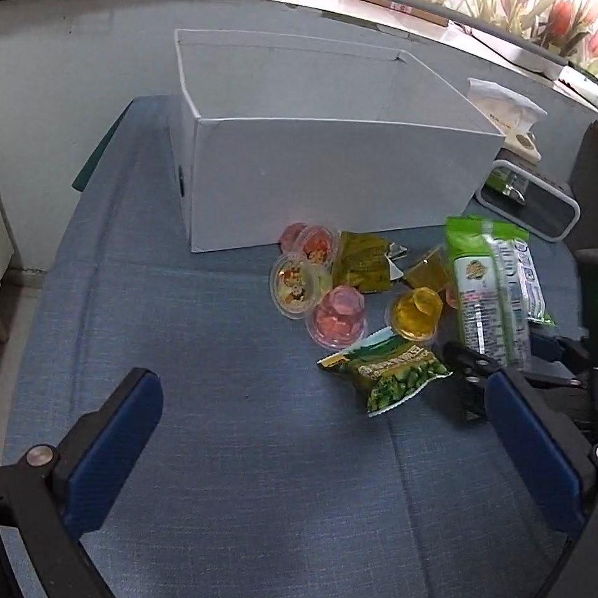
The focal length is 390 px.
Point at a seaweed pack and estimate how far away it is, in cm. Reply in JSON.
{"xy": [491, 288], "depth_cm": 28.1}
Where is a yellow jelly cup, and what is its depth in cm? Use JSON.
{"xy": [414, 313], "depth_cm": 29.6}
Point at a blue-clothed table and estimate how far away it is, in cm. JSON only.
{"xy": [220, 454], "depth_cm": 20.5}
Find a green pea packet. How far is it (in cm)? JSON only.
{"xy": [389, 371], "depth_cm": 23.7}
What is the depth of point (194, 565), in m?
0.154
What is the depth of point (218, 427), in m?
0.216
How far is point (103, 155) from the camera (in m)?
0.358
